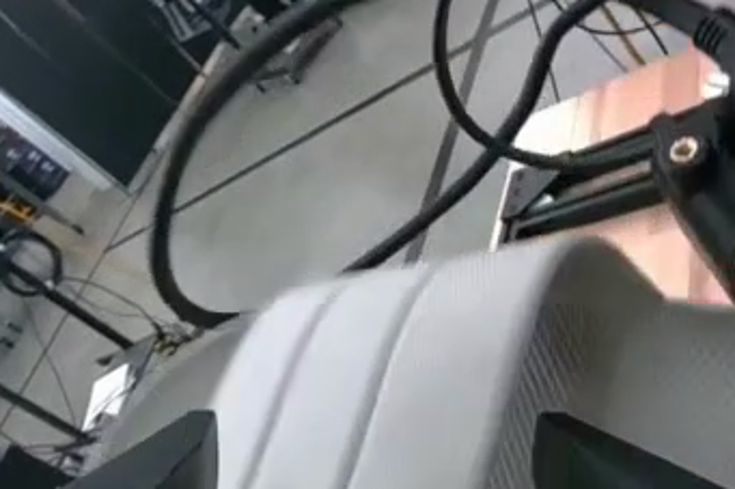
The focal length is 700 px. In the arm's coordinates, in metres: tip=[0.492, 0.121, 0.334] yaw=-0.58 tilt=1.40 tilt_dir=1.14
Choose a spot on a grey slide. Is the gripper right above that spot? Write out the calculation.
Grey slide: pixel (417, 464)
Going straight down, the gripper lands at: (404, 462)
Offset right in the image ≈ 0.002 m
Offset up in the image ≈ -0.001 m
Image right, in the arm's axes = (cos(yaw), sin(yaw)) = (cos(-0.58), sin(-0.58)) = (0.836, -0.548)
Image up, in the arm's axes = (-sin(yaw), cos(yaw)) = (0.548, 0.836)
Move = offset right · image right + offset up · image up = 0.002 · (0.836, -0.548) + (-0.001) · (0.548, 0.836) = (0.001, -0.002) m
New position = tip + move = (0.492, 0.121) + (0.001, -0.002) = (0.493, 0.119) m
Distance to move = √(0.001² + (-0.002)²) = 0.002 m
Lined up (within 0.02 m)? 0.002 < 0.02, so yes
